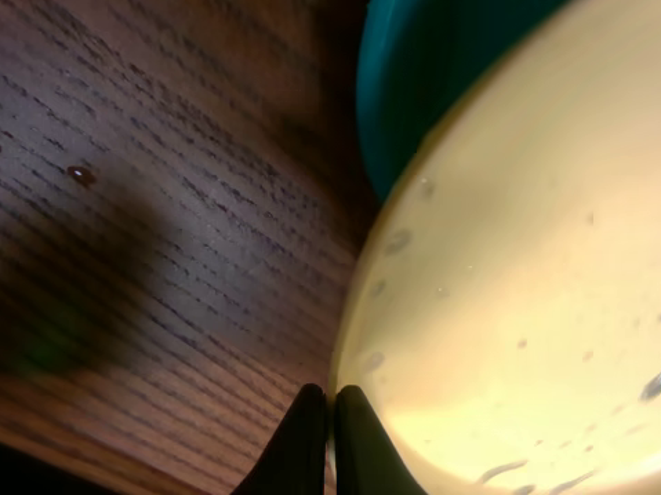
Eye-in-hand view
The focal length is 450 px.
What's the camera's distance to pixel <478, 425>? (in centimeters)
It's roughly 12.1 cm from the lens.
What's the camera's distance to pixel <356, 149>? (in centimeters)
It's roughly 10.4 cm from the lens.
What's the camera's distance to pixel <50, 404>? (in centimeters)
It's roughly 13.4 cm from the lens.
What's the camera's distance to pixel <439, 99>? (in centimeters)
It's roughly 8.4 cm from the lens.
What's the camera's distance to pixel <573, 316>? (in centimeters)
It's roughly 11.1 cm from the lens.
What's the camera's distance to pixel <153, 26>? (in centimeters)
It's roughly 8.6 cm from the lens.
